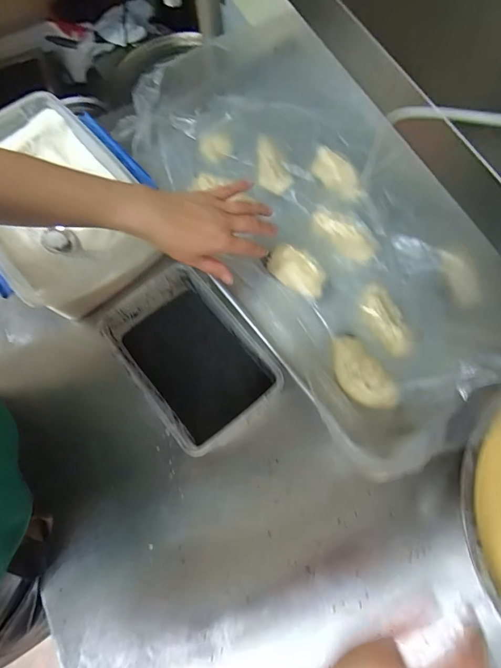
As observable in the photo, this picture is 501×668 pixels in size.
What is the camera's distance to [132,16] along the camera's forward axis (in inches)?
56.70

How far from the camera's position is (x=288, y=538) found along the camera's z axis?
0.443 meters

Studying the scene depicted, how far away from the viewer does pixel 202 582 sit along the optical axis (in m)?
0.431

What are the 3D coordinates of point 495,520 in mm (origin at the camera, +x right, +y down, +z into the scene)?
(256, 195, 399)

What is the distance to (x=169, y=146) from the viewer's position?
603 millimetres

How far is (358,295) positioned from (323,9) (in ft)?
0.979

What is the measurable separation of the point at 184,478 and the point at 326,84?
63.4cm

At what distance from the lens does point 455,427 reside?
397 millimetres

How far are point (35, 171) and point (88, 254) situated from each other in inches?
7.63

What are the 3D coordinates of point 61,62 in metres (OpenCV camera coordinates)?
(-0.821, -1.182, 1.661)

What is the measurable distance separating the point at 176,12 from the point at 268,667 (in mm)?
1744

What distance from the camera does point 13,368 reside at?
1.766 feet

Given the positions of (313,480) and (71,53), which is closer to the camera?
(313,480)

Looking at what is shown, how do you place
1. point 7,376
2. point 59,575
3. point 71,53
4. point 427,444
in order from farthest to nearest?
1. point 71,53
2. point 7,376
3. point 59,575
4. point 427,444

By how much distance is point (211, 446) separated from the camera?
1.353 feet

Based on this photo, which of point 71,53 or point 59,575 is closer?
point 59,575

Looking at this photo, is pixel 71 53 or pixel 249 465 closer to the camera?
pixel 249 465

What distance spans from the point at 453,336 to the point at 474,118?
25.7cm

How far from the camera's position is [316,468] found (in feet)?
1.555

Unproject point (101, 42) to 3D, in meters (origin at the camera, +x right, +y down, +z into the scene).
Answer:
(-0.564, -1.101, 1.441)

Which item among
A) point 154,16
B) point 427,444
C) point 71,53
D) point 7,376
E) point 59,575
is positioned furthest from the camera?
point 71,53

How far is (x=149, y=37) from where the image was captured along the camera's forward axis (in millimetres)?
1457

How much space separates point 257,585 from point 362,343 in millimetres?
311
